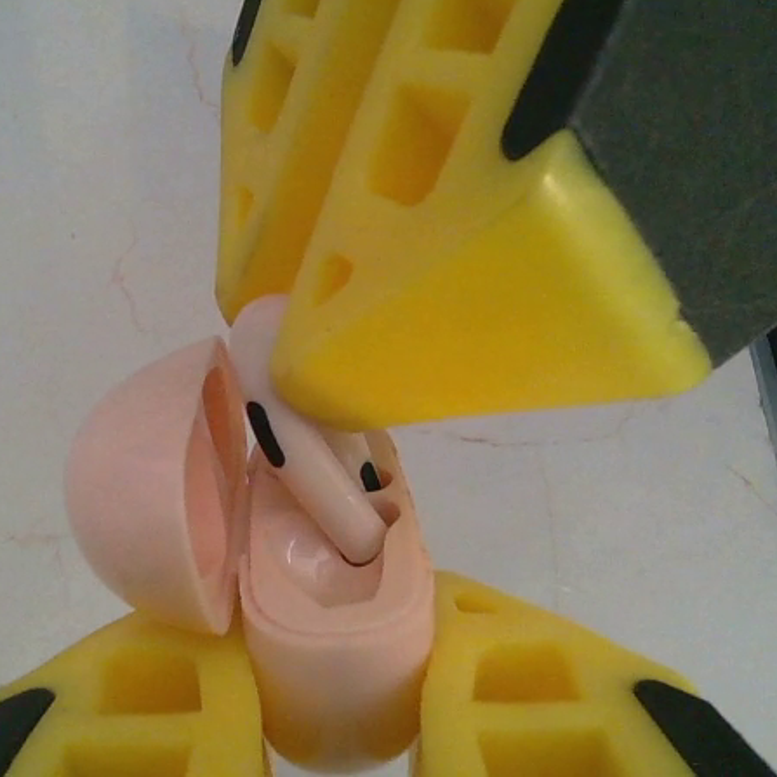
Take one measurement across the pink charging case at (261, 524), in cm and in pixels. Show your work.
Actual span ~ 4.3 cm
Opposite edges: (120, 386), (421, 680)
Span in the image = sqrt((421 - 120)**2 + (680 - 386)**2) = 421 px
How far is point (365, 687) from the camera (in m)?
0.063
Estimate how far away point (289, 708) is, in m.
0.065
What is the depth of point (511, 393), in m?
0.067
